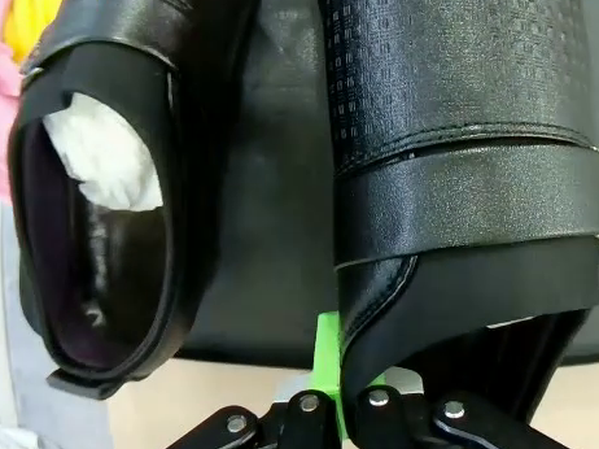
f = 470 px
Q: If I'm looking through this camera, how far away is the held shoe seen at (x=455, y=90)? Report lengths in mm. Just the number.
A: 102
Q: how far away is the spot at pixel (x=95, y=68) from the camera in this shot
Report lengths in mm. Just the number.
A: 120
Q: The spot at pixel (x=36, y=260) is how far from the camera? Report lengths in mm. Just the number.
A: 159
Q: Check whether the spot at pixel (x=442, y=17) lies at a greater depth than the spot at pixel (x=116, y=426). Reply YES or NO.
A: NO
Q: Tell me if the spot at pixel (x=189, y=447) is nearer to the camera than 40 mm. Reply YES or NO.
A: NO
